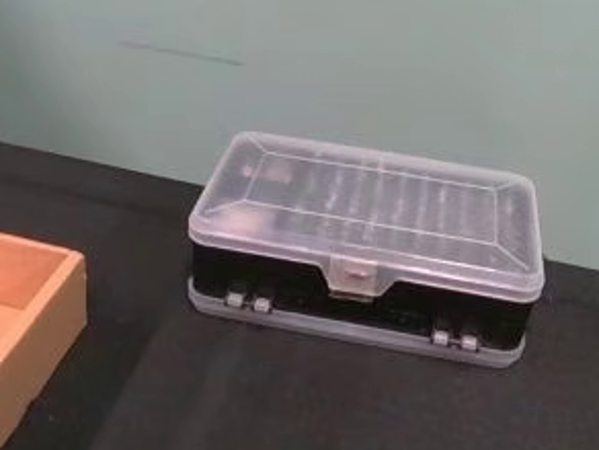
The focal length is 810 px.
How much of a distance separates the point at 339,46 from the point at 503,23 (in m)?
0.137

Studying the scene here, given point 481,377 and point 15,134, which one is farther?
point 15,134

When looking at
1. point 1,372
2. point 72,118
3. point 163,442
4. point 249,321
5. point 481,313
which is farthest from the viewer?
point 72,118

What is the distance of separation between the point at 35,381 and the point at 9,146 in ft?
0.666

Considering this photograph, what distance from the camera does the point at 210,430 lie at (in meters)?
0.322

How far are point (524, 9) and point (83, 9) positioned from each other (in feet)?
1.280

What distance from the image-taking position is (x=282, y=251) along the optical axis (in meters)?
0.352

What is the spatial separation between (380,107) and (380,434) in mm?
428

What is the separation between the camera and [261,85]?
0.731m

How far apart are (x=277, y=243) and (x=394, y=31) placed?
0.369 m

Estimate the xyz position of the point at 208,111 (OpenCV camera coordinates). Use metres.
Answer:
(-0.087, -0.107, 0.762)

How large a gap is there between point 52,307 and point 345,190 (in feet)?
0.480

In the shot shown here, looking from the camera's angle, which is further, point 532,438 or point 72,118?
point 72,118

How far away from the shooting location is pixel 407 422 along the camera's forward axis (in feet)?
1.103

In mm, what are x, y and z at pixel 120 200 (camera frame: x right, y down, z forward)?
(-100, -14, 448)

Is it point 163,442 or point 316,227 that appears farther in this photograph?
point 316,227

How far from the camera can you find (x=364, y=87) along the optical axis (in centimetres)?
70.5

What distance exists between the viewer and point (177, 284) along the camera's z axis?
0.395 metres

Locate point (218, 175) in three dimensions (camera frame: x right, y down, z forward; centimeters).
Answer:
(-3.9, -2.4, 38.8)

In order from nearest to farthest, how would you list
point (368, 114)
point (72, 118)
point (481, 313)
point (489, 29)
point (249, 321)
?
point (481, 313), point (249, 321), point (489, 29), point (368, 114), point (72, 118)

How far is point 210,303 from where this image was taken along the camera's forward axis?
0.374 metres

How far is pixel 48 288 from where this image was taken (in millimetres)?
324

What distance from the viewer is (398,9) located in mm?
657
